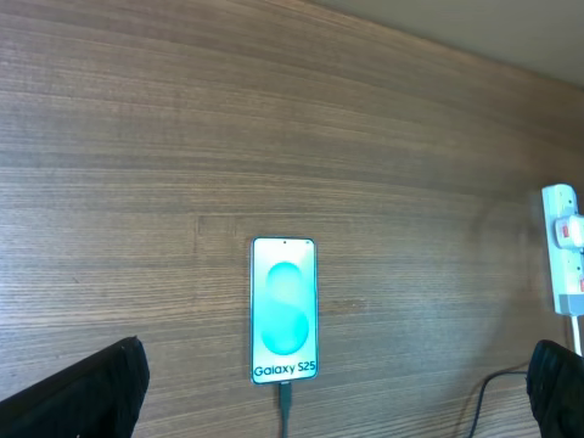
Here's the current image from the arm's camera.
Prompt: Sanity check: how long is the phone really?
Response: 144 mm.

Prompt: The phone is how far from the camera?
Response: 409 mm.

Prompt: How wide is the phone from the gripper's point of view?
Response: 69 mm.

